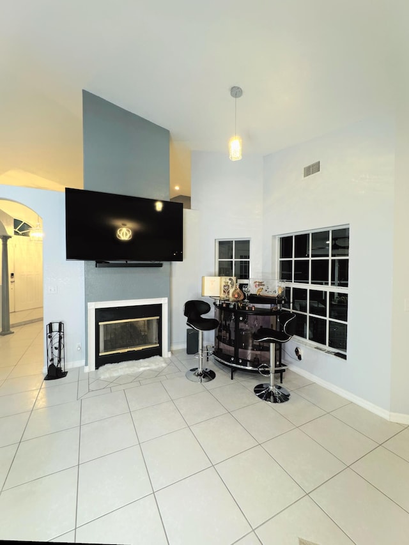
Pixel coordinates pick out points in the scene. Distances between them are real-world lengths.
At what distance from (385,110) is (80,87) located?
3.73 metres

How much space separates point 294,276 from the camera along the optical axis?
360 cm

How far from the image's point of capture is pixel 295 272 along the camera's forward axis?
358 cm

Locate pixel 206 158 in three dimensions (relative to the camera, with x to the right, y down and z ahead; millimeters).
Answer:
(42, -2155, 4332)

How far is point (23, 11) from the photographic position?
2154 mm

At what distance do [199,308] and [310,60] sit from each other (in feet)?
10.1

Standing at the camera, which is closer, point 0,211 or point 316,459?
point 316,459

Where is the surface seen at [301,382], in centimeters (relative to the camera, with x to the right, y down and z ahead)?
(129, 145, 304)

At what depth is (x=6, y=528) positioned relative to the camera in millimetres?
1308

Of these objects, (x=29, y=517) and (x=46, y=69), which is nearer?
(x=29, y=517)

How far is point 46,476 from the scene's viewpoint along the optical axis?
1.63 metres

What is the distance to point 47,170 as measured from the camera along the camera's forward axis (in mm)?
5273

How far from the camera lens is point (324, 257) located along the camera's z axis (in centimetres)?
311

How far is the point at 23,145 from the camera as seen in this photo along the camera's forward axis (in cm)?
445

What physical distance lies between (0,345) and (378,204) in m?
6.36

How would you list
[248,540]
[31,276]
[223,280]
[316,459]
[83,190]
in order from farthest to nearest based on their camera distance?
[31,276], [223,280], [83,190], [316,459], [248,540]

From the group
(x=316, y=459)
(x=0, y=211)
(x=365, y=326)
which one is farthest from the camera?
(x=0, y=211)

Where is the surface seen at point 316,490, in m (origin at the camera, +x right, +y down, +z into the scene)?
(0.76, 1.48, 1.56)

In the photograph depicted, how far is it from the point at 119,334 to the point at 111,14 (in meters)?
3.65

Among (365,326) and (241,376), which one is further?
(241,376)

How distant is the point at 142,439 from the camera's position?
6.54 feet

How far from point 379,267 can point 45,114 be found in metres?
5.32

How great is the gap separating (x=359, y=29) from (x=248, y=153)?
87.0 inches
